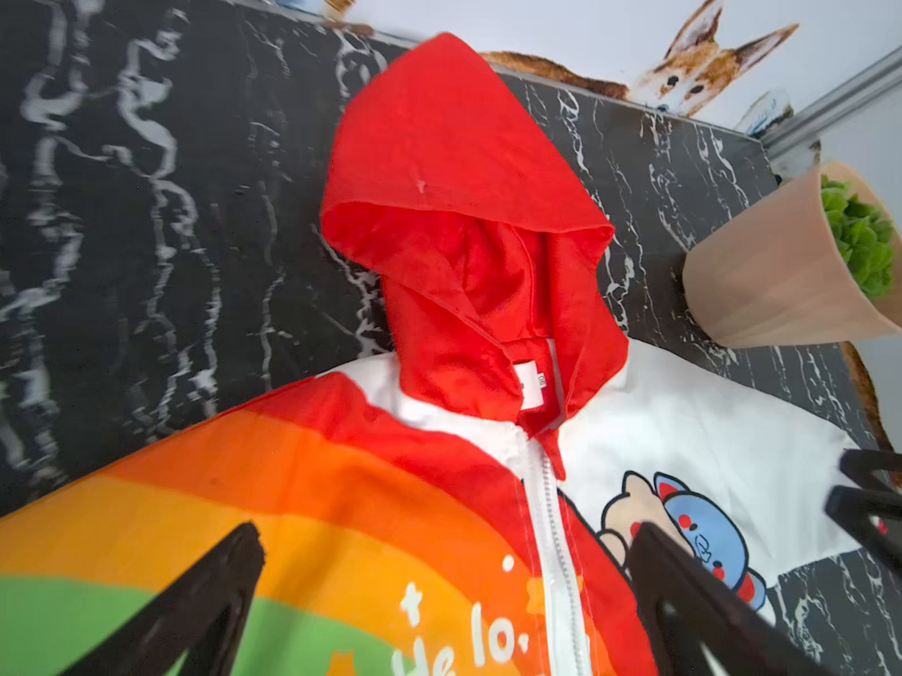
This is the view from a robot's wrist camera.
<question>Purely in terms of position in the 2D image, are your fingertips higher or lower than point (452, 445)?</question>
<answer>Lower.</answer>
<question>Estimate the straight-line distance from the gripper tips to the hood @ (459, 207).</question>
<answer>Around 7.7 inches.</answer>
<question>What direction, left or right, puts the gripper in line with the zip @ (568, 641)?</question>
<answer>Right.</answer>
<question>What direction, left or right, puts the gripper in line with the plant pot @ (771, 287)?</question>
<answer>Right.</answer>
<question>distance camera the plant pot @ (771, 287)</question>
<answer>Around 11.9 inches.</answer>
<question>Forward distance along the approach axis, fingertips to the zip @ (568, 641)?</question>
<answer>Around 2.4 inches.</answer>
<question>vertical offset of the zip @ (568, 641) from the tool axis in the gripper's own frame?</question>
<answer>6.7 inches down.</answer>
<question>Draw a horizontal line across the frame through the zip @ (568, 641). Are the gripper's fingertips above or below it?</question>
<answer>Above.</answer>
